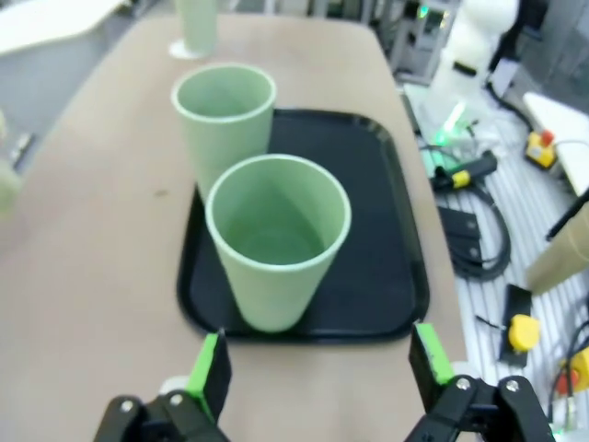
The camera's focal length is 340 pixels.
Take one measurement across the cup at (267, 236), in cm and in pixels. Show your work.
Real size ≈ 8.2 cm
Opposite edges: (207, 202), (327, 269)
Size in pixels = √((327 - 207)² + (269 - 202)²) = 137 px
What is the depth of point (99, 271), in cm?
32.8
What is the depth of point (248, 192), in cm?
23.3
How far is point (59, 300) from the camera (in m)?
0.302
